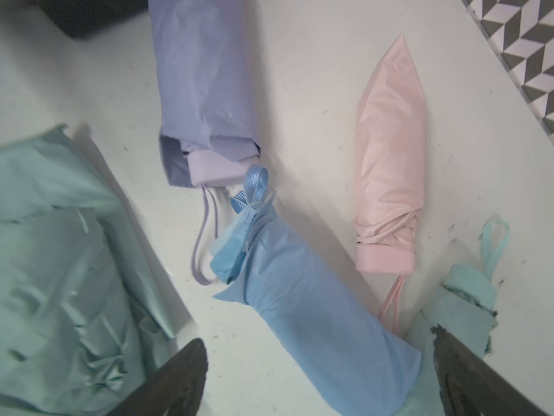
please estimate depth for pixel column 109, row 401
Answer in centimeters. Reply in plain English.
Pixel column 109, row 401 lies at roughly 15.7 centimeters from the camera.

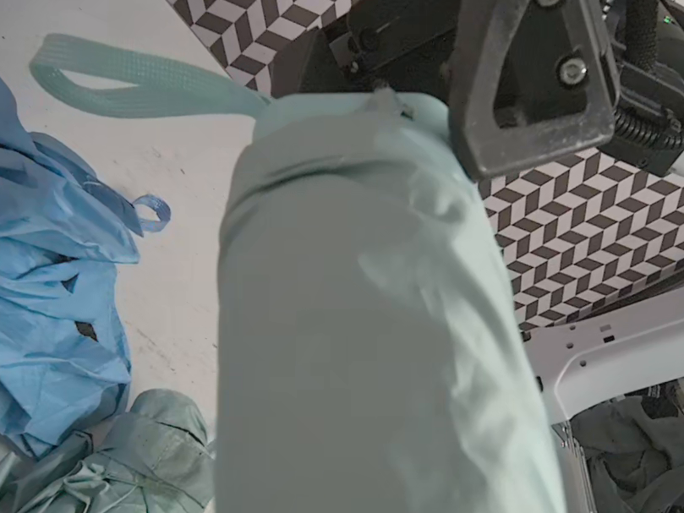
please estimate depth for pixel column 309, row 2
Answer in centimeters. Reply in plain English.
Pixel column 309, row 2 lies at roughly 63.6 centimeters from the camera.

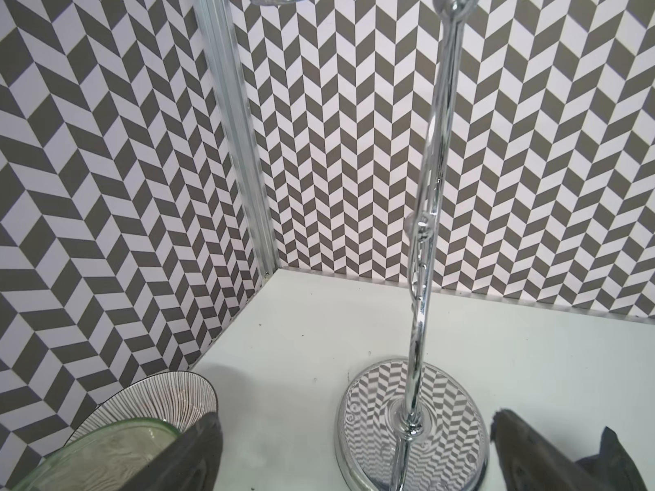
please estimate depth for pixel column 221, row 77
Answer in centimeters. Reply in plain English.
Pixel column 221, row 77 lies at roughly 41.9 centimeters from the camera.

